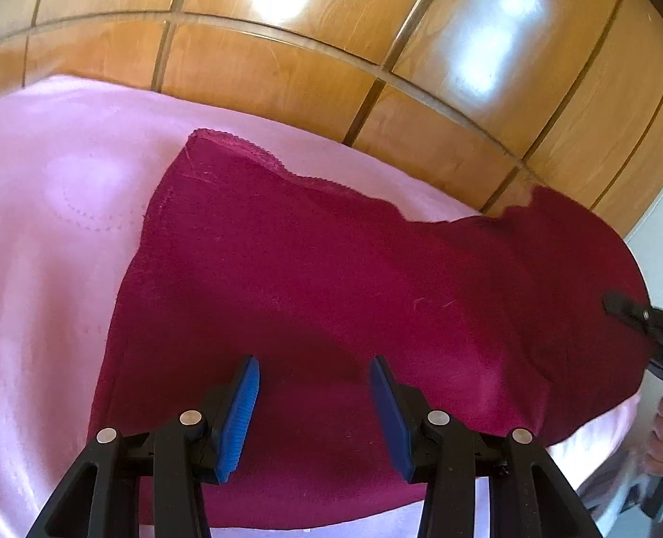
- Depth check: which is nearer the camera, the dark red garment near (296, 278) or the wooden panelled wall near (315, 60)?
- the dark red garment
- depth of the point at (349, 134)
- 553 millimeters
- In this picture, how far from the camera is the point at (189, 122)?
- 346 millimeters
- Camera distance of the point at (216, 213)?
- 166 millimeters
- Is the point at (423, 425) or the point at (354, 156) the nearer one?
- the point at (423, 425)
